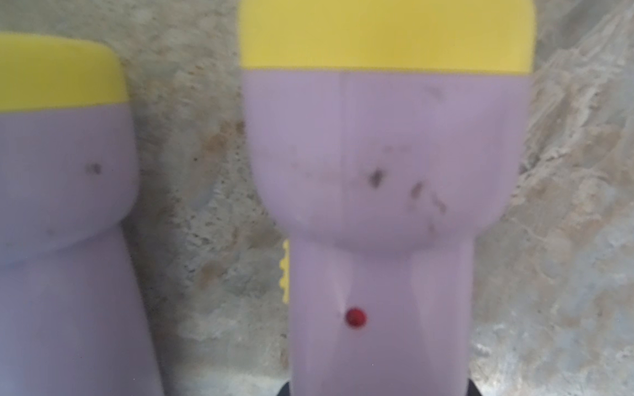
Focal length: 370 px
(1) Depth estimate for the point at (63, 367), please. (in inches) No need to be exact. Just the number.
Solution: 3
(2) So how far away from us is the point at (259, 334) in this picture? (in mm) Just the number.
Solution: 103
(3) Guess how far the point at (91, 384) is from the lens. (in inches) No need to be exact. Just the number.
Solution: 3
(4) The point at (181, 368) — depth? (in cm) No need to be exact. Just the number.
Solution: 11
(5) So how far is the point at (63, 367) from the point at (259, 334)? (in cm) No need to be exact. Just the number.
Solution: 4
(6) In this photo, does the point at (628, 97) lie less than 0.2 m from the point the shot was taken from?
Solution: Yes.
